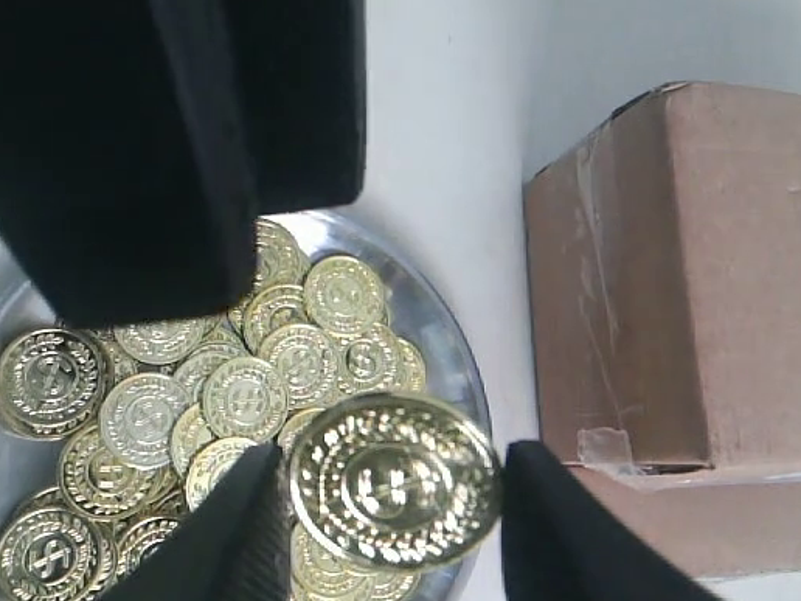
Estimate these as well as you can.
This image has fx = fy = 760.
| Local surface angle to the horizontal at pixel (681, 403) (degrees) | 85° |
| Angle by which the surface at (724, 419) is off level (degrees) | 4° |
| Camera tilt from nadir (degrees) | 23° |
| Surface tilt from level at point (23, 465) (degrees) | 4° |
